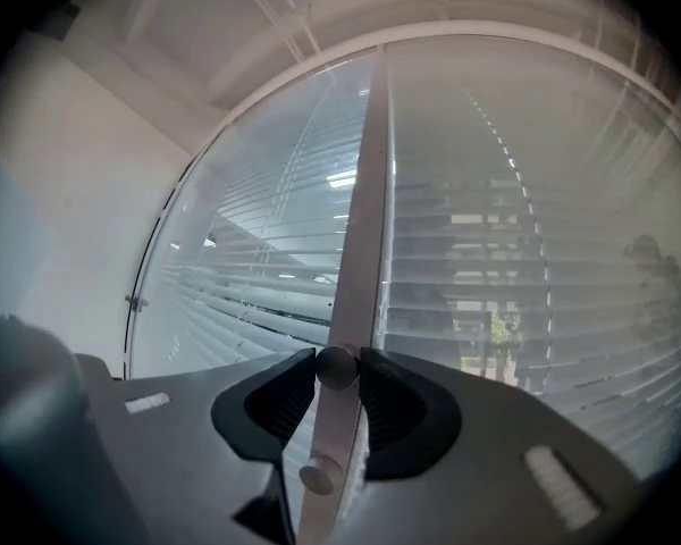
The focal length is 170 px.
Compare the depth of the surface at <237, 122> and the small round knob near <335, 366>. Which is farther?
I'd go with the surface at <237, 122>.

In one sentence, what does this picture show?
My gripper's two dark-padded jaws are at a round knob on a vertical bar, in front of glass panels with horizontal blinds behind them.

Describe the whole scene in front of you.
I'm looking through a wide-angle view at large glass panels with pale horizontal blinds, split by an upright bar that has round knobs on it. My gripper's grey fingers with black ridged pads reach in from the bottom, on either side of one knob. There is a white wall to the left, a pale ceiling above, and a bit of greenery visible through the blinds.

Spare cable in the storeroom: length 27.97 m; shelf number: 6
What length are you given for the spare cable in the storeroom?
27.97 m

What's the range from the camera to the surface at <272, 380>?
Its depth is about 0.066 m.

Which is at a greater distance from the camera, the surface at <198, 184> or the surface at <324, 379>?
The surface at <198, 184> is deeper.

